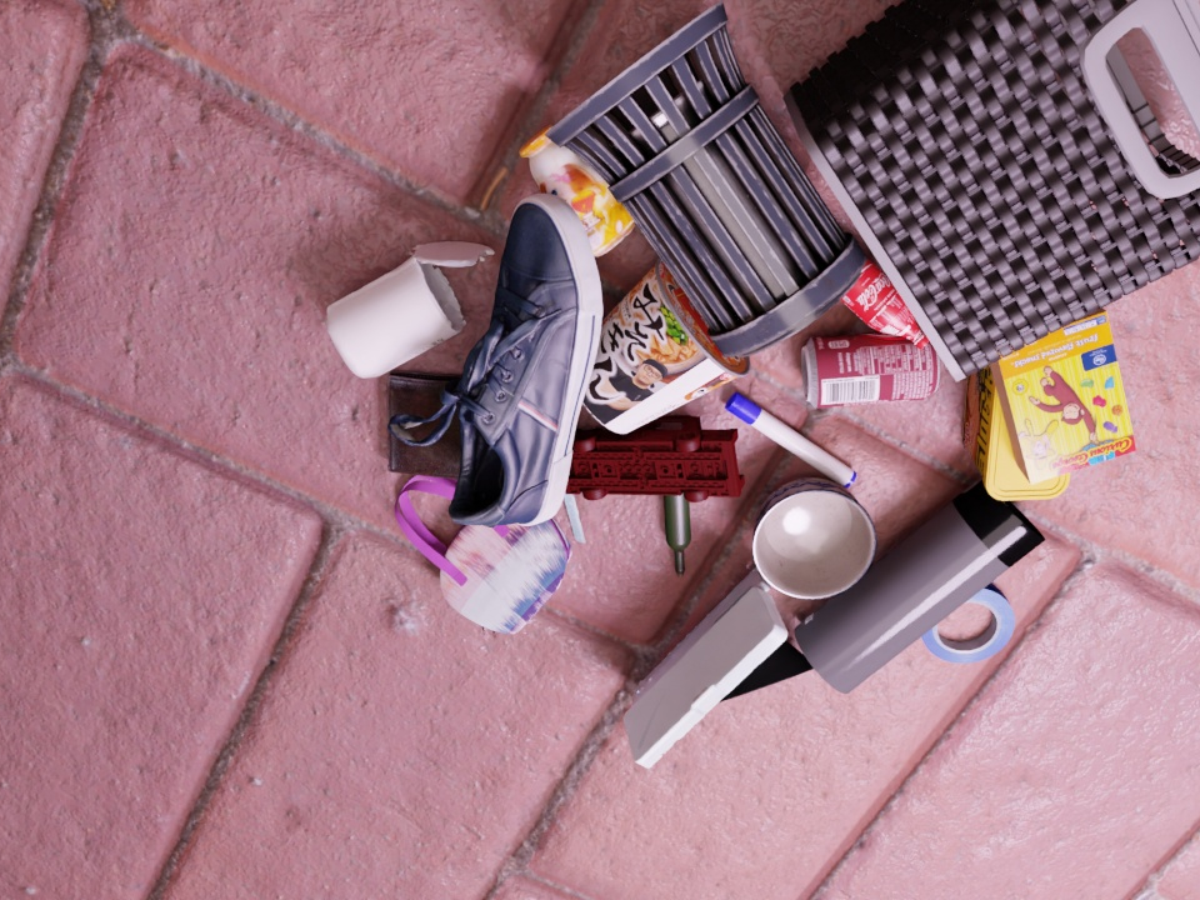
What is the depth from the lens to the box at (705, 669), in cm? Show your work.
Edge pixels: (630, 744), (774, 600)
Physical size across the view ≈ 19.6 cm
Size in the image = sqrt((774 - 630)^2 + (744 - 600)^2) = 204 px
Focal length ≈ 1150 px
Distance = focal length * physical size / size in the image = 1150 * 19.6 / 204 = 110.5 cm
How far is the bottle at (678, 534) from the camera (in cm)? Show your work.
Edge pixels: (676, 494), (679, 575)
Physical size across the view ≈ 7.7 cm
Size in the image = sqrt((679 - 676)^2 + (575 - 494)^2) = 81 px
Distance = focal length * physical size / size in the image = 1150 * 7.7 / 81 = 109.3 cm
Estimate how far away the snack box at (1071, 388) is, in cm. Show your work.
Edge pixels: (1047, 334), (1089, 465)
Physical size across the view ≈ 11.2 cm
Size in the image = sqrt((1089 - 1047)^2 + (465 - 334)^2) = 138 px
Distance = focal length * physical size / size in the image = 1150 * 11.2 / 138 = 93.3 cm
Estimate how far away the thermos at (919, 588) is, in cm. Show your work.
Edge pixels: (812, 668), (1014, 506)
Physical size across the view ≈ 24.9 cm
Size in the image = sqrt((1014 - 812)^2 + (668 - 506)^2) = 259 px
Distance = focal length * physical size / size in the image = 1150 * 24.9 / 259 = 110.6 cm
